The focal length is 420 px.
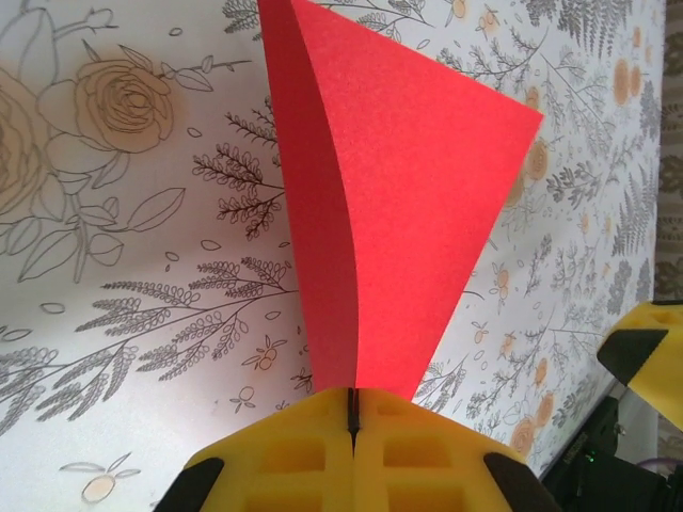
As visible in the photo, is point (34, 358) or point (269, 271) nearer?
point (34, 358)

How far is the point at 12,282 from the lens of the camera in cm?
10.7

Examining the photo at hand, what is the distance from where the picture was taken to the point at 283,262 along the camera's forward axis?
0.160 meters

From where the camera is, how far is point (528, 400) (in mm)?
317

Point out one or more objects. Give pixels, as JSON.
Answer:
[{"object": "red sheet", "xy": [395, 203]}]

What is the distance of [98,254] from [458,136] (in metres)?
0.105

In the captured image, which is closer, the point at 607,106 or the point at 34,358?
the point at 34,358

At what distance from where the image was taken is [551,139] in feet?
0.974

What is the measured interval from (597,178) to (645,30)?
0.176 metres

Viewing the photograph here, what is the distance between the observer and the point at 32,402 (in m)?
0.112

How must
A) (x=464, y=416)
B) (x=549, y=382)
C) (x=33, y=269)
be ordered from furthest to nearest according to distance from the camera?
1. (x=549, y=382)
2. (x=464, y=416)
3. (x=33, y=269)

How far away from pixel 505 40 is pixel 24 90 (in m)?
0.242

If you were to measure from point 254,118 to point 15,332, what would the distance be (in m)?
0.096

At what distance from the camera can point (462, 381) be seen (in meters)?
0.252

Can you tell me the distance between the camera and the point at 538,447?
33.9 centimetres

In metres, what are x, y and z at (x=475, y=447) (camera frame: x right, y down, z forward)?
(0.021, 0.030, 0.065)

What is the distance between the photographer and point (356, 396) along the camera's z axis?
8.5cm

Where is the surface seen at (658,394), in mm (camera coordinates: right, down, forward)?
(129, 57, 169)
